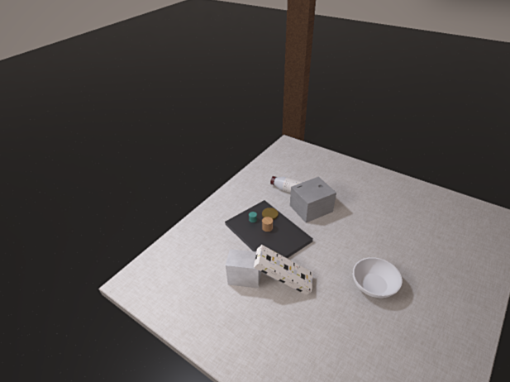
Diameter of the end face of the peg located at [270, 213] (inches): 2 inches
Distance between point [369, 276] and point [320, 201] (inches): 10 inches
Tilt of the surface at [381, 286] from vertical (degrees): 90°
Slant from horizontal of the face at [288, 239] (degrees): 0°
